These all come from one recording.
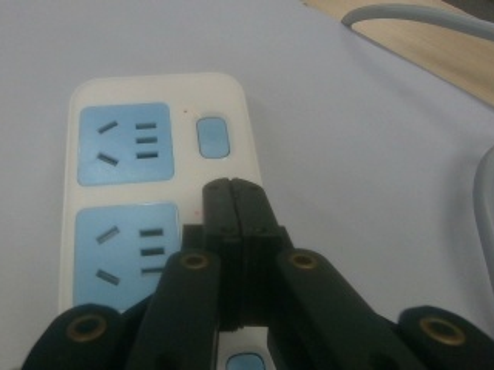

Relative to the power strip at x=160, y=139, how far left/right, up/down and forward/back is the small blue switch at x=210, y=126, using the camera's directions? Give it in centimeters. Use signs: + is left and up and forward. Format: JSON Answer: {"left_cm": -1.9, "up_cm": 0.5, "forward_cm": 0.3}
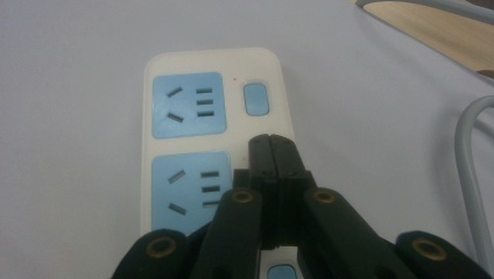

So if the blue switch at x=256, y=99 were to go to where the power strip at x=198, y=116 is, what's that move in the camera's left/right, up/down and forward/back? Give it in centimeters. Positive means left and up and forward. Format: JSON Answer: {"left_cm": 2.8, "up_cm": -0.9, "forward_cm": -0.5}
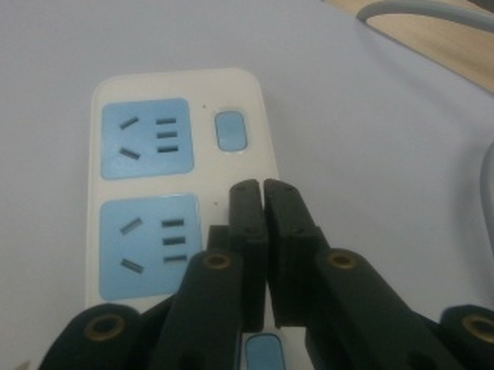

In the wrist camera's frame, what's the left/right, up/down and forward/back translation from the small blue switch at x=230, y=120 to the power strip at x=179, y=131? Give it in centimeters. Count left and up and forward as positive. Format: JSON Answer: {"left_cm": 2.0, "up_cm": -0.5, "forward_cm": -0.4}
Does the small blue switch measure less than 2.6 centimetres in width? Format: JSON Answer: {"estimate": true}
